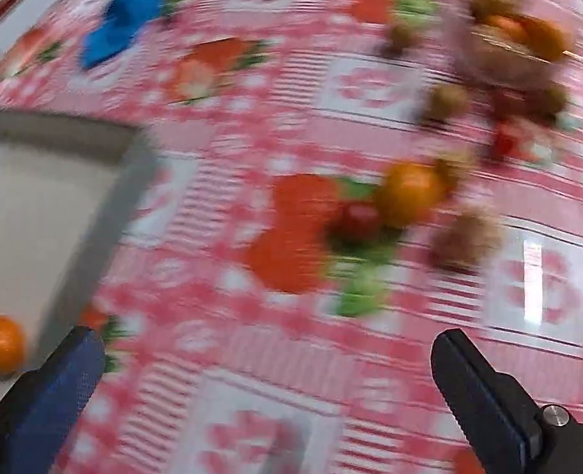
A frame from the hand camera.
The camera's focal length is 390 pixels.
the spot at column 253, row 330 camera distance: 7.6 in
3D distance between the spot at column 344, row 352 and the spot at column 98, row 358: 4.6 in
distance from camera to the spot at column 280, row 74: 10.9 in
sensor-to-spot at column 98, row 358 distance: 4.0 in
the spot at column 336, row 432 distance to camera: 6.5 in
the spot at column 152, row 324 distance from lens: 7.9 in
